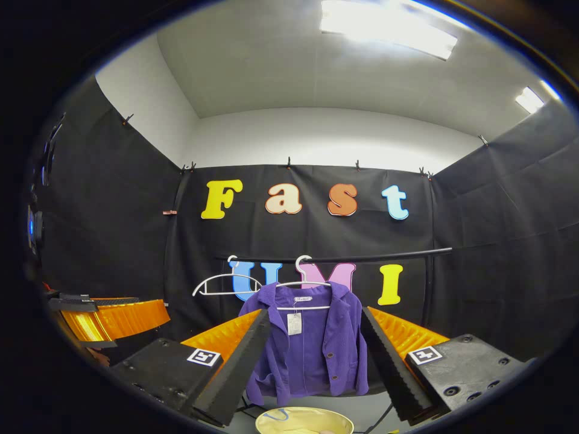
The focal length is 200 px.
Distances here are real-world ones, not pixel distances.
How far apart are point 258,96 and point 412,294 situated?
2.53 m

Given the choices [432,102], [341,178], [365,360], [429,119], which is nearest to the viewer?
[365,360]

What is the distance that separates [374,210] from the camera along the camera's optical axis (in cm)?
114.2

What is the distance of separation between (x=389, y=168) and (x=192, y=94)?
7.600ft

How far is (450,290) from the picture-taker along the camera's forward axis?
0.82m

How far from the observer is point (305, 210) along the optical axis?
116.0 cm

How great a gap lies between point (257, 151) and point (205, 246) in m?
1.09

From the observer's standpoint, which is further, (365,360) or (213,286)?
(213,286)

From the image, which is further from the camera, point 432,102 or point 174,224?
point 432,102

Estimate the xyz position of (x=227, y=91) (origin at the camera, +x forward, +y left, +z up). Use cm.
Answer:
(166.9, 75.9, 158.2)

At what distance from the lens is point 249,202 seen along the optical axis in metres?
1.19

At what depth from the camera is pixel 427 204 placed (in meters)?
1.15

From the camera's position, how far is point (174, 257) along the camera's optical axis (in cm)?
106.2

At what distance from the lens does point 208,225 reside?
3.743 feet

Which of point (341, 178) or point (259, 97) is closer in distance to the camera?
point (341, 178)

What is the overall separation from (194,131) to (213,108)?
1.324 feet

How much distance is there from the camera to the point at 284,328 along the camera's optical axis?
45.2 centimetres

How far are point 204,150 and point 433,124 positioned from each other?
116.01 inches

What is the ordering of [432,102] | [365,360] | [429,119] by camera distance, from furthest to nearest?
1. [429,119]
2. [432,102]
3. [365,360]

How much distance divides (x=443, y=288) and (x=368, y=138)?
1.68m

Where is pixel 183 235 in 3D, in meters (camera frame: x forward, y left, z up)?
(1.124, 0.692, -0.128)

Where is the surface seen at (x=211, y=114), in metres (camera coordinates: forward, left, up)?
(1.976, 1.015, 1.446)

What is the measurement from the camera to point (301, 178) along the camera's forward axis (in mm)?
1247
